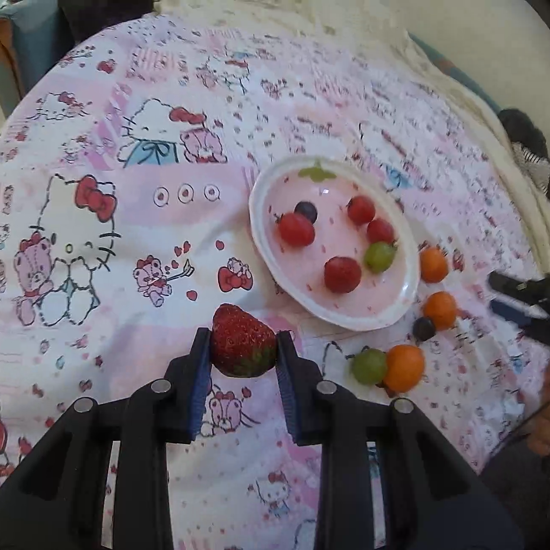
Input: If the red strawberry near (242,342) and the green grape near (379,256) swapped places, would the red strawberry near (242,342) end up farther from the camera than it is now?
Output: Yes.
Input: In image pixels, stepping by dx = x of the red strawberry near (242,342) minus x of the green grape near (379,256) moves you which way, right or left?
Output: Left.
